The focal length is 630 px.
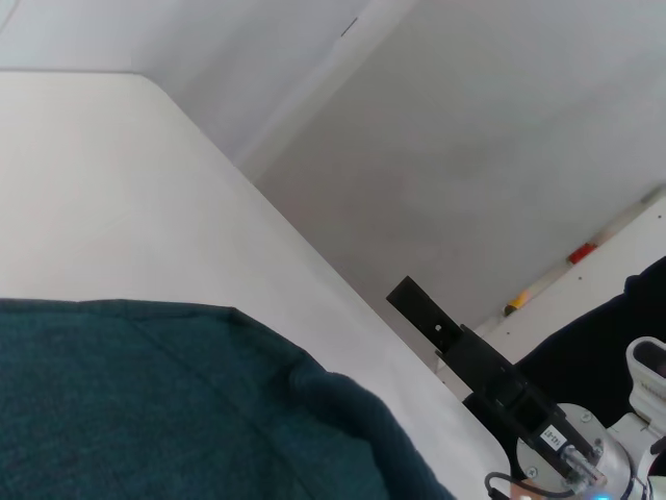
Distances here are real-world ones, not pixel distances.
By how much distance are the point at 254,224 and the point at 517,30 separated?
3.307 ft

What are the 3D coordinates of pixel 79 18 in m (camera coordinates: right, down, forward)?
(-0.199, -0.190, 0.516)

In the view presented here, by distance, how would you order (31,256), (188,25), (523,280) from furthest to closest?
(523,280)
(188,25)
(31,256)

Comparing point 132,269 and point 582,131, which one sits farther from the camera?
point 582,131

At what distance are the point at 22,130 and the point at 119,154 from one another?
0.287 feet

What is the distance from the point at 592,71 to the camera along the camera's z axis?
1.410m

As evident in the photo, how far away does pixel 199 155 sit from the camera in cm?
65.3

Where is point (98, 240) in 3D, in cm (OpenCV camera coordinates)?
(-16.1, -0.9, 45.1)

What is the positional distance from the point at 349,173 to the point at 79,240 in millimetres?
1165

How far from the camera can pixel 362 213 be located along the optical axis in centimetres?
159.5

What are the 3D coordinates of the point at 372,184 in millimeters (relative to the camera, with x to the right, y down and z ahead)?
(112, -169, 1563)

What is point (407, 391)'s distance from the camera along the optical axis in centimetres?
64.3

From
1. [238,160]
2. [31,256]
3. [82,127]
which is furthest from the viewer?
[238,160]

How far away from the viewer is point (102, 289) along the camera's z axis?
42.1 cm

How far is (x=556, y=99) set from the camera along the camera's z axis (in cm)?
143.9

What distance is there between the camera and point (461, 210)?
1.559 metres

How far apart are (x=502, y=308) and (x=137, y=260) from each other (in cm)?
144.2

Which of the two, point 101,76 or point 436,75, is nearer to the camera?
point 101,76

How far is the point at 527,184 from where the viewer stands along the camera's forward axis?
1524mm

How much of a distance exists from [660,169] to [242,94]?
1048mm

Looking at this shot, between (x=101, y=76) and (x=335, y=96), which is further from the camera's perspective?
(x=335, y=96)

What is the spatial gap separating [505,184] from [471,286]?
0.284 m

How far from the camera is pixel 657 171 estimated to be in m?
1.509
